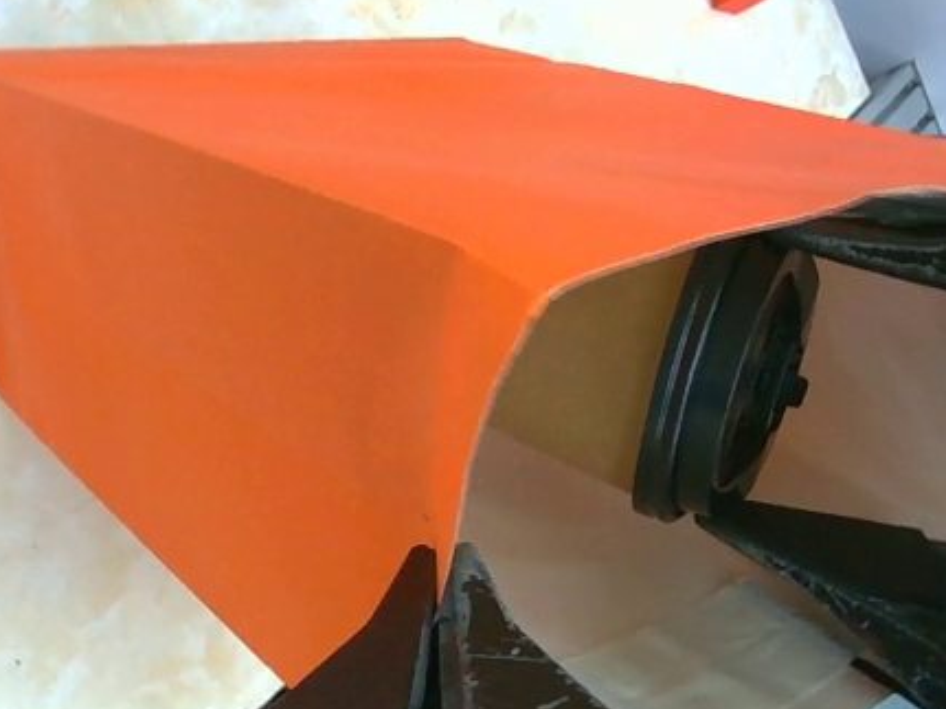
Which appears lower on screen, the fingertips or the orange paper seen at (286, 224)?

the fingertips

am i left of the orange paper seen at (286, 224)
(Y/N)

N

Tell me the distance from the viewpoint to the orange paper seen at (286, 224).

15.1 centimeters

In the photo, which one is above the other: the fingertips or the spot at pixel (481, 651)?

the fingertips

